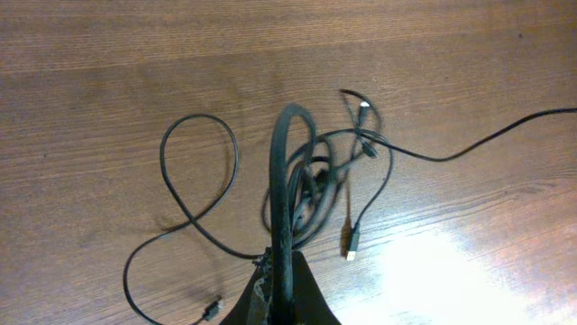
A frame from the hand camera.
> Give me the depth of the spot at pixel (x=471, y=271).
a: 0.45 m
b: 0.29 m
c: 0.19 m
a: 0.45 m
> Give me the depth of the spot at pixel (x=382, y=245).
a: 0.66 m
b: 1.11 m
c: 0.40 m
d: 1.84 m
c: 0.40 m
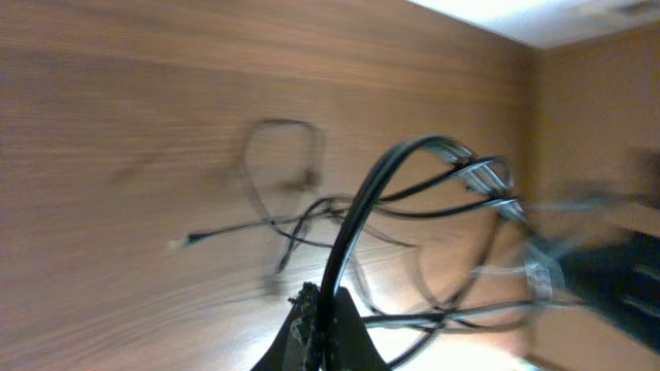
> Give me the depth of the spot at pixel (x=66, y=136).
a: 0.29 m
b: 0.17 m
a: 0.29 m
> Give me the depth of the spot at pixel (x=540, y=227).
a: 2.64 m
b: 1.52 m
c: 0.87 m
c: 0.87 m
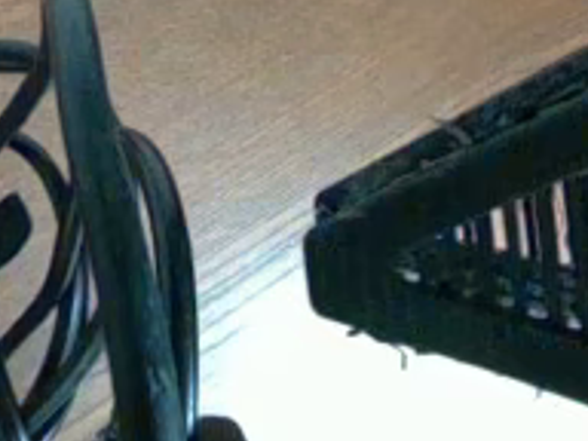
> Give me the depth of the spot at pixel (x=258, y=375).
a: 0.22 m
b: 0.47 m
b: 0.47 m
> Give me the depth of the spot at pixel (x=473, y=283).
a: 0.29 m
b: 0.17 m
b: 0.17 m
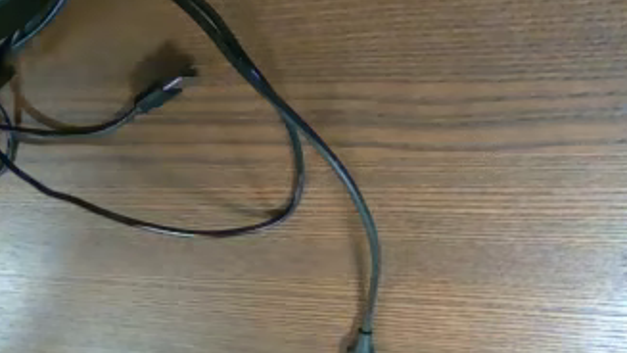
> Give me the depth of the spot at pixel (x=474, y=305).
a: 0.28 m
b: 0.19 m
a: 0.28 m
> Give me the depth of the spot at pixel (x=167, y=231).
a: 0.31 m
b: 0.55 m
a: 0.31 m
